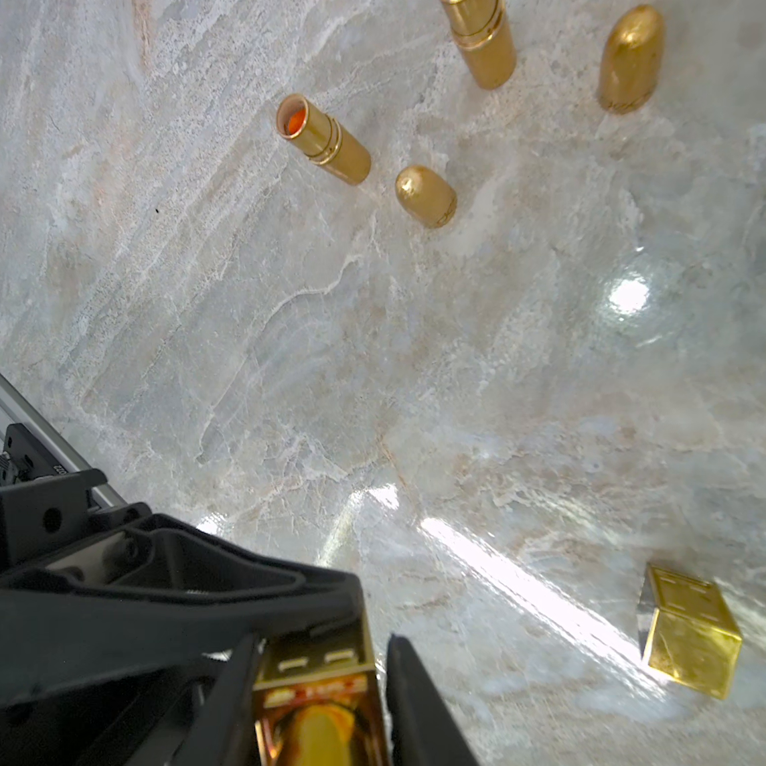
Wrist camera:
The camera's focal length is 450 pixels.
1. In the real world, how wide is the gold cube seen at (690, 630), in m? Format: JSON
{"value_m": 0.038}
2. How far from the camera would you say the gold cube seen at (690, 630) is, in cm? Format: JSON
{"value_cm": 14.9}
